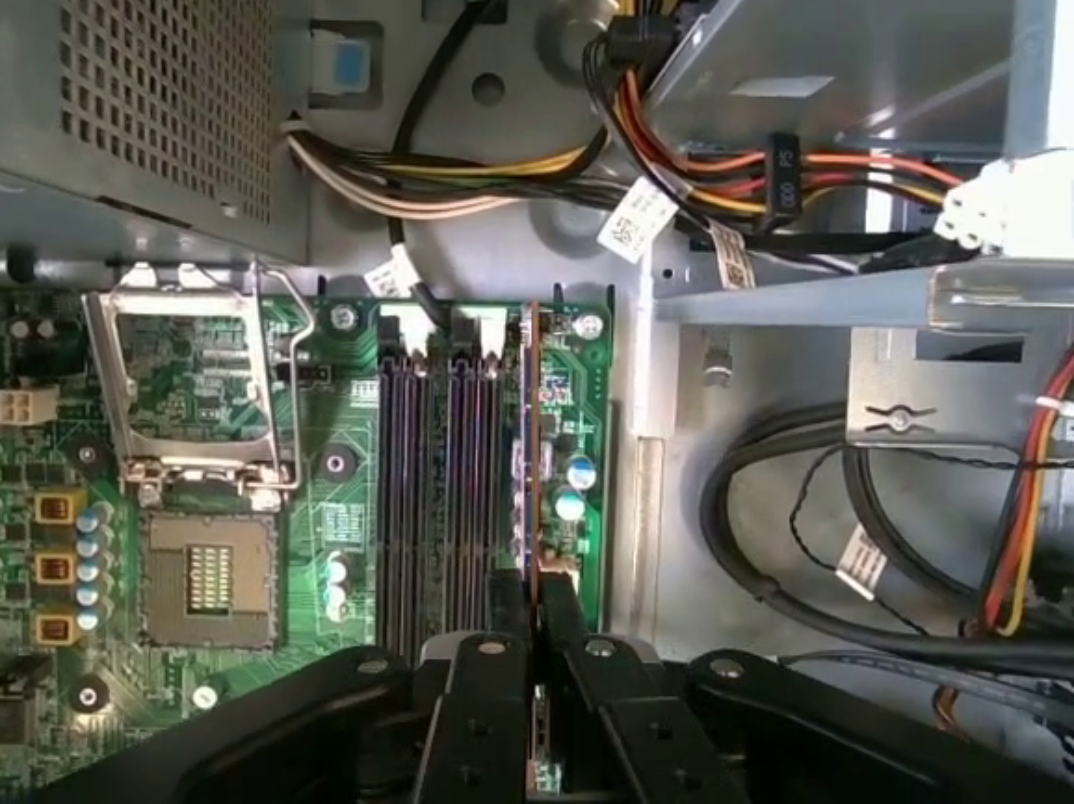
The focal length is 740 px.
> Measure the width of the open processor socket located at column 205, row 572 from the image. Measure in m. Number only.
0.041
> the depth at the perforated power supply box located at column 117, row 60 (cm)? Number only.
10.6
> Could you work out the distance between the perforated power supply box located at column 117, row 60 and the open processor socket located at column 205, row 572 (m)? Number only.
0.161
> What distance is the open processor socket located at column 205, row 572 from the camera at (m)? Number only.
0.222
